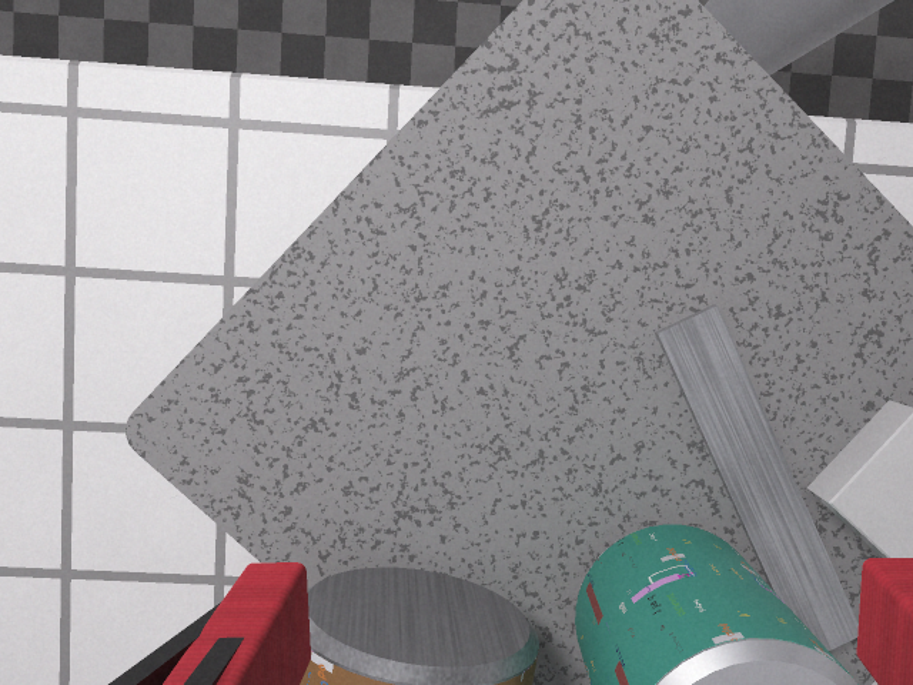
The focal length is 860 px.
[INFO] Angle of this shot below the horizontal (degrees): 84°
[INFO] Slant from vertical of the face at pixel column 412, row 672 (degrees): 44°
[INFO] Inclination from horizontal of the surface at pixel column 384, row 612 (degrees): 90°
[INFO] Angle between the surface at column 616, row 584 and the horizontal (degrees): 90°
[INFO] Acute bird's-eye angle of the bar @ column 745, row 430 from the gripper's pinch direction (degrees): 65°
